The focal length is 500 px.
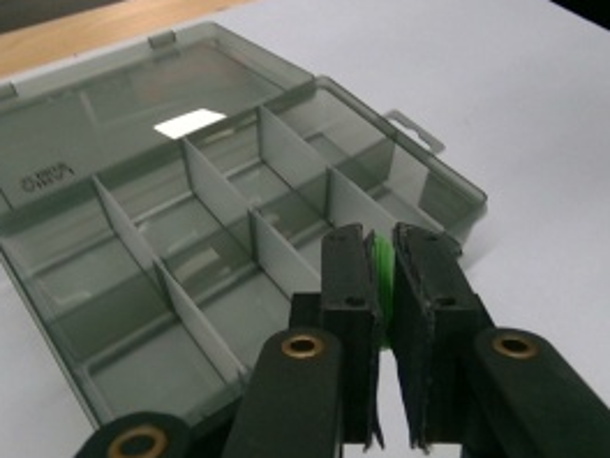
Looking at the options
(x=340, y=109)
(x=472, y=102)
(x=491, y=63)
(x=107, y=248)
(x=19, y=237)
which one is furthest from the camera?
(x=491, y=63)

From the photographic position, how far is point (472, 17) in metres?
0.443

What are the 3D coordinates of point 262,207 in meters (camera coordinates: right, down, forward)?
(-0.020, -0.010, 0.237)

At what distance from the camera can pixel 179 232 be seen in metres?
0.276

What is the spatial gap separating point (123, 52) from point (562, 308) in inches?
13.07

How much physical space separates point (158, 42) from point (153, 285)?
22.9cm

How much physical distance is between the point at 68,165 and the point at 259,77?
0.136 meters

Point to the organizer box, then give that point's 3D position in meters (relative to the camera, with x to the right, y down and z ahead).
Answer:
[186, 193], at (-0.068, -0.020, 0.292)

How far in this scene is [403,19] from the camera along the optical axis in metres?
0.434

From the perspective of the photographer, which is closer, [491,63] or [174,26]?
[491,63]

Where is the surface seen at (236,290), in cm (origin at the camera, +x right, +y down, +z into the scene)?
(-3.4, 3.1, 25.4)

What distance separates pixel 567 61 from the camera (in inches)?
15.91

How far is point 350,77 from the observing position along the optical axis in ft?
1.241

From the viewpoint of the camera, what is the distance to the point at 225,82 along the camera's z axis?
1.155ft

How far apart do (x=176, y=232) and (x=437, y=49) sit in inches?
10.48

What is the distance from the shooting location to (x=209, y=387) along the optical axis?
8.72 inches

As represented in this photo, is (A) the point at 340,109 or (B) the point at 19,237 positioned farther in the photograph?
(A) the point at 340,109

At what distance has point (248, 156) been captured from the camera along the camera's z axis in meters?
0.308
